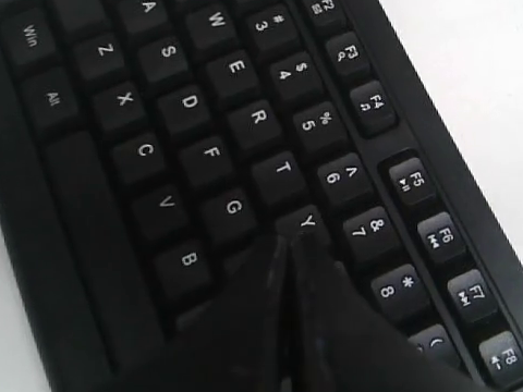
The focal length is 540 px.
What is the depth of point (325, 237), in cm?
16.6
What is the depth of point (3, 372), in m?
0.17
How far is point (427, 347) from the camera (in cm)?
15.8
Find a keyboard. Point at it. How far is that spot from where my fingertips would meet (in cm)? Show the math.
Where the fingertips would meet: pixel (288, 302), depth ≈ 12.0 cm
Keyboard: pixel (193, 85), depth ≈ 17.8 cm
Forward = object depth - fingertip depth = 17.8 - 12.0 = 5.8 cm
Right of the fingertips ≈ -3.1 cm
Down from the fingertips ≈ -5.6 cm
Distance = √(forward² + right² + down²) = √(5.8² + (-3.1)² + (-5.6)²) = 8.6 cm
